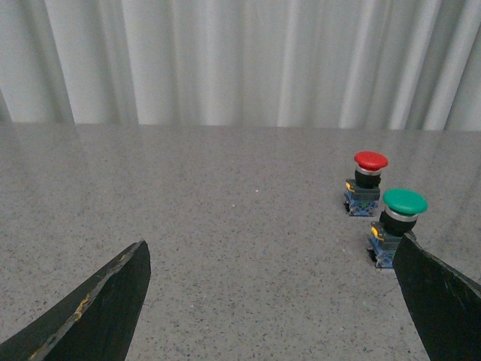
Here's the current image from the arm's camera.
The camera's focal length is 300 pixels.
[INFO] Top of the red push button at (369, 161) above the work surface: 7.6 cm
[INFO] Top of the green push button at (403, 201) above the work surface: 7.5 cm
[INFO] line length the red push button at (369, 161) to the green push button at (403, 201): 8.4 cm
